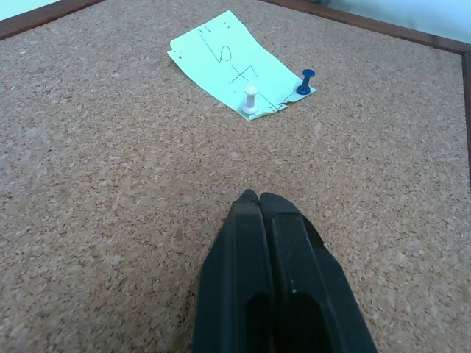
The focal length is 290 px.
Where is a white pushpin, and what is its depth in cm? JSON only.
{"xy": [251, 100], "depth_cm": 13.6}
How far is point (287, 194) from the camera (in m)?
0.113
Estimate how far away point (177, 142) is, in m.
0.126
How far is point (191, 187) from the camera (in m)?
0.111
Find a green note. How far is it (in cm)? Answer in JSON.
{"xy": [235, 62], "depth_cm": 17.4}
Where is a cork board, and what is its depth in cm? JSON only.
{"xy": [111, 184], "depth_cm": 10.8}
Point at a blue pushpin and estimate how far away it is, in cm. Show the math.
Location: (305, 81)
Edge pixels: (301, 94), (309, 69)
Apparent size = sqrt((309 - 301)^2 + (94 - 69)^2) = 26 px
Physical size: about 1.4 cm
Depth = focal length * physical size / apparent size = 290 * 1.4 / 26 = 15.6 cm
